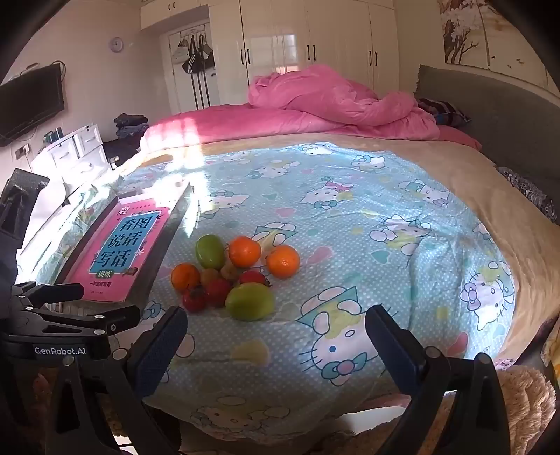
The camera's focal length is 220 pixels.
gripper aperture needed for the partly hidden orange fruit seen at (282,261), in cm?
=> approx. 3.9 cm
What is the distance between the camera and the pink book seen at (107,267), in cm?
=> approx. 27.7 cm
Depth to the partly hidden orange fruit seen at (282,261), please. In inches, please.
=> approx. 9.7 in
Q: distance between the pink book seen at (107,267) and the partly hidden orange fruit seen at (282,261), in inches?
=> approx. 11.6 in
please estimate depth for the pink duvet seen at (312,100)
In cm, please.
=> approx. 67.7 cm
